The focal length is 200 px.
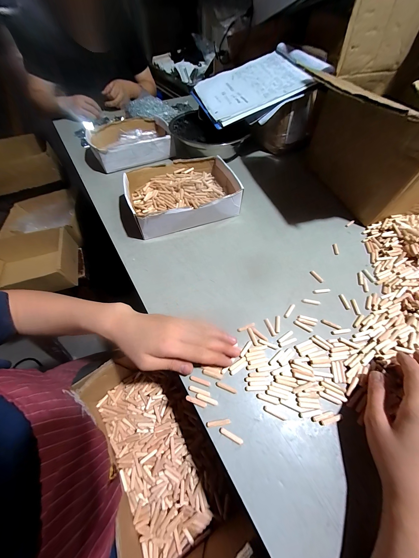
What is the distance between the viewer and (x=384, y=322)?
13.32 inches

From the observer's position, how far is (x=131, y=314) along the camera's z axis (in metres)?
0.307

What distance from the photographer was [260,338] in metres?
0.323

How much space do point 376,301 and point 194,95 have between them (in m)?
0.714

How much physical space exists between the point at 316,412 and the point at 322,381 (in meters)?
0.042

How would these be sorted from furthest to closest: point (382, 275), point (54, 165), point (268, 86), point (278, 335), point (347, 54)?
point (54, 165), point (268, 86), point (347, 54), point (382, 275), point (278, 335)

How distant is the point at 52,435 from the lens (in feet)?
0.652

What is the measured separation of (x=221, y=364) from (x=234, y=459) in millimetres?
107

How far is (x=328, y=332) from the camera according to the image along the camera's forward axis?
33.1cm

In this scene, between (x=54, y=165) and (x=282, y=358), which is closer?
(x=282, y=358)

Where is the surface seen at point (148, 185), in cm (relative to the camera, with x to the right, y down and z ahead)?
(-15.4, -23.4, 50.3)

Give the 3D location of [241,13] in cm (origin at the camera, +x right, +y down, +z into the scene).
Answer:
(11.8, -98.1, 74.1)

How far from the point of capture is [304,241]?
445 millimetres

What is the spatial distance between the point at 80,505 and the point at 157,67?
6.528 ft

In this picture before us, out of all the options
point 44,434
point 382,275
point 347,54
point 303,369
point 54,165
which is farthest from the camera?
point 54,165

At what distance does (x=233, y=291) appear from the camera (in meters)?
0.375

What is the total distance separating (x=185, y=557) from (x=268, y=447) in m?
0.239

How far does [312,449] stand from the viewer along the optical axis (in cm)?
24.9

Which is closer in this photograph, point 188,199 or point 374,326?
point 374,326

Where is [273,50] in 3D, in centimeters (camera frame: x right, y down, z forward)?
(19.1, -68.0, 59.6)

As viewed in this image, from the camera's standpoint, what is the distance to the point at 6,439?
0.554 feet

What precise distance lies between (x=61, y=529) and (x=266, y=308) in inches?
13.21
